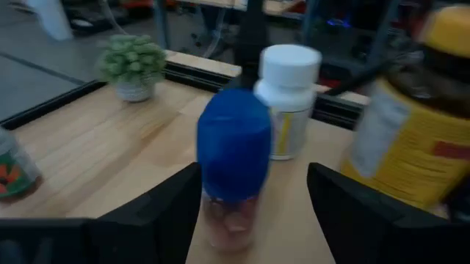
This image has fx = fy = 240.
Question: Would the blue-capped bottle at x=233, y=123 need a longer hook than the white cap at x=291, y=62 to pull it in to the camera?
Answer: no

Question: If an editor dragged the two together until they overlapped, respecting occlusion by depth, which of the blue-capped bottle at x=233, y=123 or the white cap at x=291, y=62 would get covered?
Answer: the white cap

